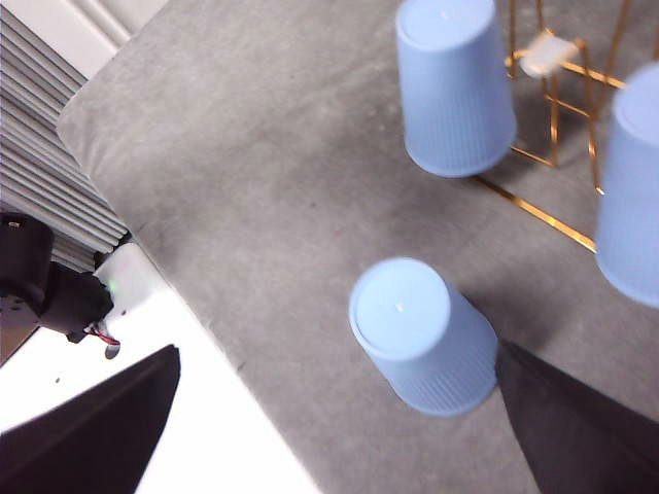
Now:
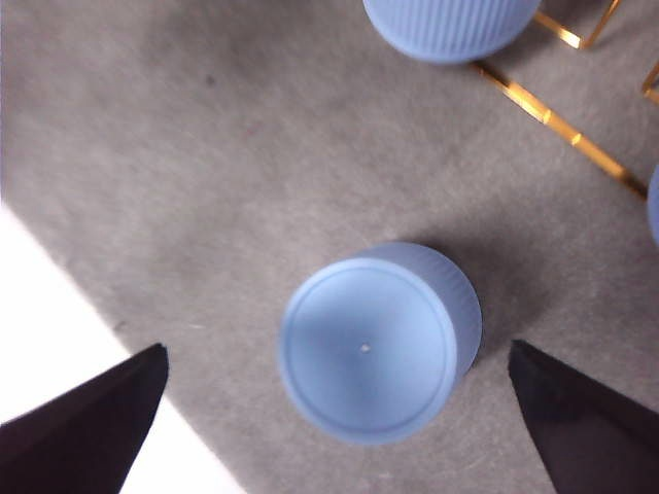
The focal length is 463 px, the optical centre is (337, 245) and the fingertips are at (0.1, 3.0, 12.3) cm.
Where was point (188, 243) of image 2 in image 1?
[293, 306]
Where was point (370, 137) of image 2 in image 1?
[415, 231]
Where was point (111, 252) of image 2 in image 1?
[241, 315]
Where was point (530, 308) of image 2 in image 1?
[535, 340]
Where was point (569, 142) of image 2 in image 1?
[551, 226]
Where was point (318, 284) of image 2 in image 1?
[371, 278]
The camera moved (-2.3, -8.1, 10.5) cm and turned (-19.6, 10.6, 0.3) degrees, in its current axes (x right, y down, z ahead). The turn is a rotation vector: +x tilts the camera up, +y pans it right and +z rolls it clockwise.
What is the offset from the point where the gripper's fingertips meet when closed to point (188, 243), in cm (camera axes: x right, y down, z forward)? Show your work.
In image 1: (293, 306)
Lens distortion: small
With the camera's turn undone = (293, 306) rotated by (19.6, -10.6, -0.3) degrees = (202, 145)
Parallax in y = 145 - 243 = -98 px
Pixels from centre = 145 - 245 = -100 px
Depth = (focal length * move down - pixels from centre * move ahead) / parallax = (463 * (-8.1) - (-100) * 10.5) / (-98) = (-3750.3 - (-1050)) / (-98) = -2700.3 / (-98) = 27.6 cm
Right of the camera = (x - centre x) * depth / focal length = (188 - 337) * 27.6 / 463 = -8.9 cm
Down from the camera = (y - centre y) * depth / focal length = (243 - 245) * 27.6 / 463 = -0.1 cm
From the fingertips = (right, down, depth) - fingertips = (-8.9, -0.1, 27.6) - (0.1, 3.0, 12.3) = (-9.0, -3.1, 15.3) cm
Is that point where the fingertips would close? no
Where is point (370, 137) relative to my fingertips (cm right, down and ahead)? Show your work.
In image 1: (415, 231)
Lens distortion: small
With the camera's turn undone = (415, 231) rotated by (19.6, -10.6, -0.3) degrees = (330, 65)
Parallax in y = 65 - 137 = -72 px
Pixels from centre = 65 - 245 = -180 px
Depth = (focal length * move down - pixels from centre * move ahead) / parallax = (463 * (-8.1) - (-180) * 10.5) / (-72) = (-3750.3 - (-1890)) / (-72) = -1860.3 / (-72) = 25.8 cm
Right of the camera = (x - centre x) * depth / focal length = (370 - 337) * 25.8 / 463 = 1.8 cm
Down from the camera = (y - centre y) * depth / focal length = (137 - 245) * 25.8 / 463 = -6.0 cm
From the fingertips = (right, down, depth) - fingertips = (1.8, -6.0, 25.8) - (0.1, 3.0, 12.3) = (1.7, -9.0, 13.5) cm
Is that point where the fingertips would close? no
